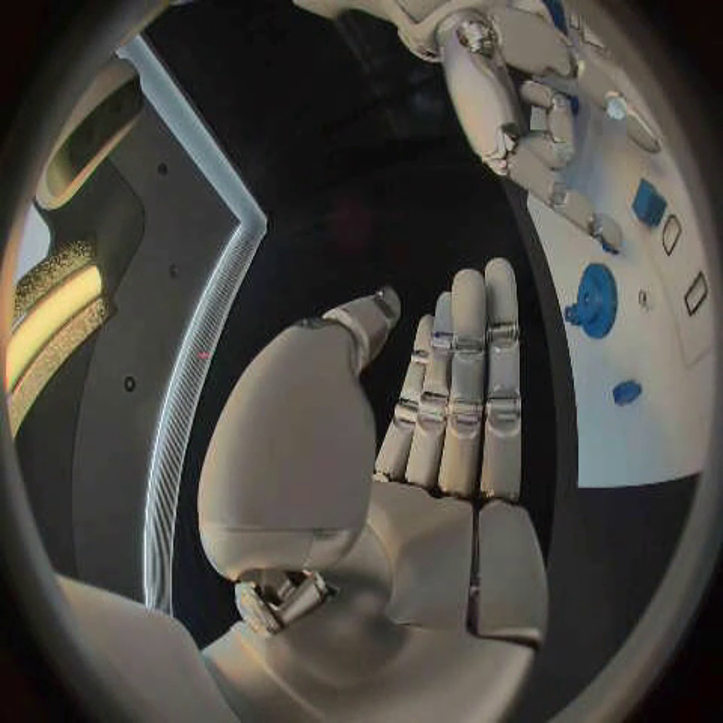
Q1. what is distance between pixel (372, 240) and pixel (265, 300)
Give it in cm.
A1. ~68.2 cm

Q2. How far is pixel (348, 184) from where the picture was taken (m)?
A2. ~1.237 m

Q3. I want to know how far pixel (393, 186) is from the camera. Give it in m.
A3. ~1.027 m

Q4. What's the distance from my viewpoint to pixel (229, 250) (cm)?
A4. ~128.4 cm

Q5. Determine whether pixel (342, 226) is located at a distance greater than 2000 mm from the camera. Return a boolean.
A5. false

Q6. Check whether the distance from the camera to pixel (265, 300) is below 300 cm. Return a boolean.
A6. true

